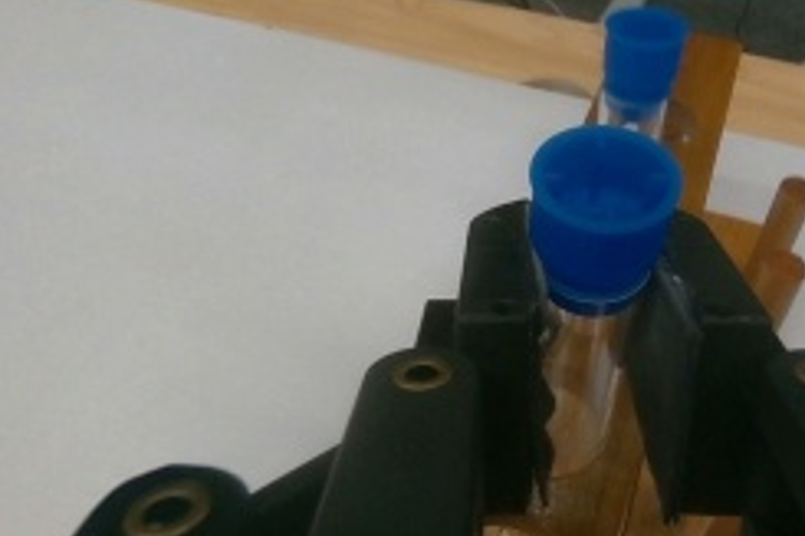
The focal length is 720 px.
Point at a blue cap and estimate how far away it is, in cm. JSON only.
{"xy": [586, 271], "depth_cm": 8.1}
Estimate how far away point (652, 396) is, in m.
0.087
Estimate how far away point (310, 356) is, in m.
0.235
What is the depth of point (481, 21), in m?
0.419
